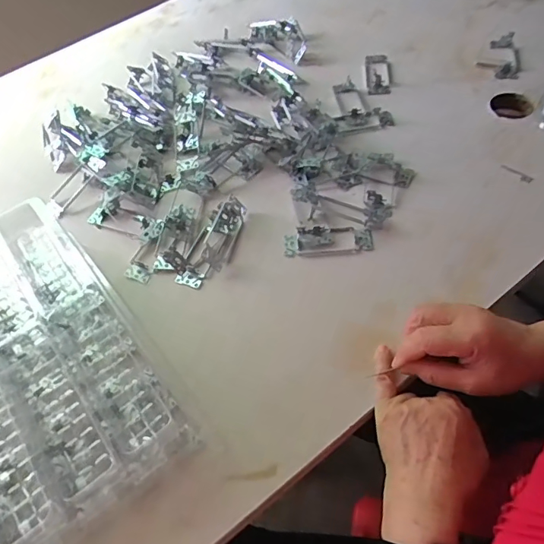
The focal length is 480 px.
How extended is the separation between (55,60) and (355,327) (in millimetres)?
701

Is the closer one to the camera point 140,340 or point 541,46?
point 140,340

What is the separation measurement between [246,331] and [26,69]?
25.08 inches

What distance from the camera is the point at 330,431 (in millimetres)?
447

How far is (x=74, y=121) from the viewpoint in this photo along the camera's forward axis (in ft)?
2.399

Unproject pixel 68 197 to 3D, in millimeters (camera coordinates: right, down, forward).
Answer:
(-285, -104, 665)

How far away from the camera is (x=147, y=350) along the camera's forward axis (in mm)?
511

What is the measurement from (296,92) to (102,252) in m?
0.368

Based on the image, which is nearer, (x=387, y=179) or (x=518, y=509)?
(x=518, y=509)

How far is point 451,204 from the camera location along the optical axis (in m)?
0.578

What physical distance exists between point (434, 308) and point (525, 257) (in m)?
0.167

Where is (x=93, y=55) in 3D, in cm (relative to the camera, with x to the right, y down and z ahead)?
(-31.7, -38.5, 84.3)

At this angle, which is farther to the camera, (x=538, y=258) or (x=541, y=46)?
(x=541, y=46)

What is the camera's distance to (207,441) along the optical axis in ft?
1.474

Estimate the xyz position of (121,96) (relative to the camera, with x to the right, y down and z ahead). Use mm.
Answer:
(-241, -283, 764)

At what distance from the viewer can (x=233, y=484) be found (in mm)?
430

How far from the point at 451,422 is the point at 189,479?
0.781 ft

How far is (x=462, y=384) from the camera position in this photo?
1.391 feet

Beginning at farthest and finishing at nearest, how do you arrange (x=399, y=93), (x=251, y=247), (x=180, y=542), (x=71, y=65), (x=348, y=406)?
(x=71, y=65), (x=399, y=93), (x=251, y=247), (x=348, y=406), (x=180, y=542)

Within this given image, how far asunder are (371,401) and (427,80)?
0.495 m

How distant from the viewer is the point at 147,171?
679 millimetres

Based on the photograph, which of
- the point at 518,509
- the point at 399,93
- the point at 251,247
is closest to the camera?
the point at 518,509

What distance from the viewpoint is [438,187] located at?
1.968 feet
